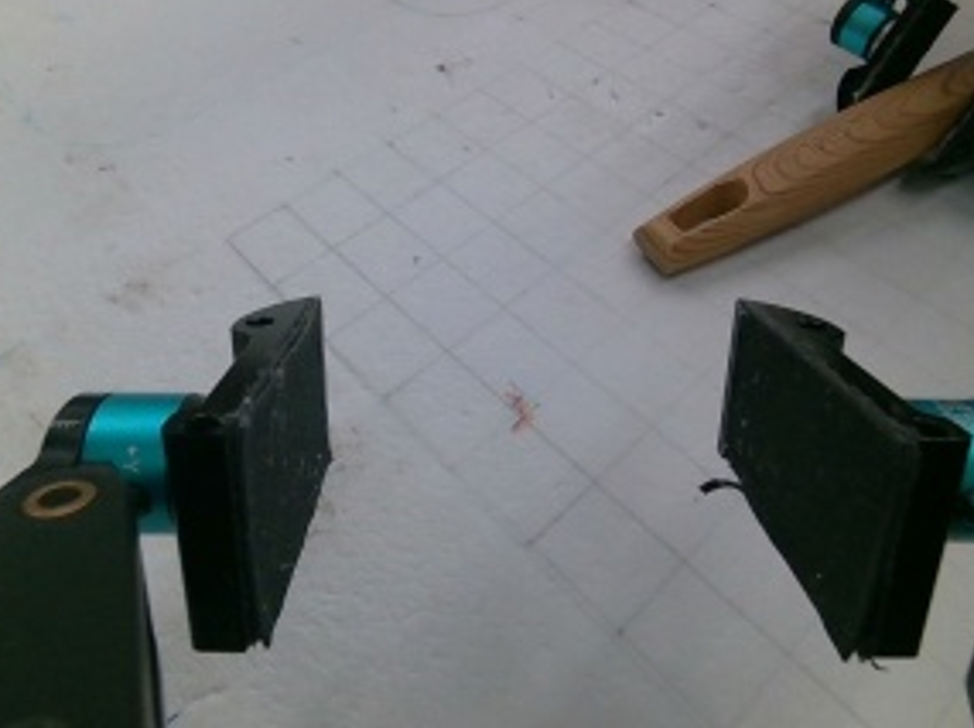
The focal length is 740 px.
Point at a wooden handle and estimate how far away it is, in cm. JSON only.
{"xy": [835, 158], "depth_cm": 19.4}
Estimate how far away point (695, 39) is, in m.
0.261
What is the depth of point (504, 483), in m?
0.160
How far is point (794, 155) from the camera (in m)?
0.196
